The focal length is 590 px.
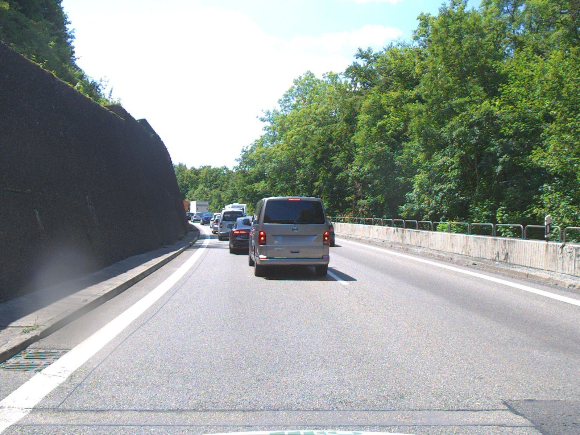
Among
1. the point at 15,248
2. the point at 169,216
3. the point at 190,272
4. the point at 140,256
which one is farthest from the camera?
the point at 169,216

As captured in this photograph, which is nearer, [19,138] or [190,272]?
[19,138]

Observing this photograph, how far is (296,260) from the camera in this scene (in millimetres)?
13865

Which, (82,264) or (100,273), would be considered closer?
(82,264)

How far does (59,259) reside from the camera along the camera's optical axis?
1147 cm

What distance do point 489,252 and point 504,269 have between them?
9.57ft

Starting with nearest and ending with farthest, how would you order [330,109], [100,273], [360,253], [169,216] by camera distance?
[100,273], [360,253], [169,216], [330,109]

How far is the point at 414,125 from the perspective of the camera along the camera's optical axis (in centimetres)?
3259

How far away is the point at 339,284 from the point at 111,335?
682cm

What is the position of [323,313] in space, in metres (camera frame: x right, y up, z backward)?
(0.54, -1.45, -9.35)

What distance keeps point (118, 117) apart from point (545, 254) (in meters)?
15.9

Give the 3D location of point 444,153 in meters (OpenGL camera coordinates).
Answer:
(10.16, 3.99, -38.41)

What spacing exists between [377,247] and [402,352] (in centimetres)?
2025

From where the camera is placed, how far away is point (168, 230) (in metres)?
28.7

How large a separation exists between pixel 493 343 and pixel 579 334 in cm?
148

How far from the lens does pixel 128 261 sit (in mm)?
16508

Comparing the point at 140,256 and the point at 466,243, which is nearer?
the point at 140,256

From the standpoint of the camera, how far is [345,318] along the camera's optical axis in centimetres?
880

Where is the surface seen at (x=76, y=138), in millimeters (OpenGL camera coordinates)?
(-5648, 2001, -15418)

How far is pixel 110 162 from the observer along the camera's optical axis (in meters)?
18.7

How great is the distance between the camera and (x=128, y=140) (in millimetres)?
23311

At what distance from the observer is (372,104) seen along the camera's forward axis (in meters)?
46.9

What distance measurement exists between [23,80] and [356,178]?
50.4 metres
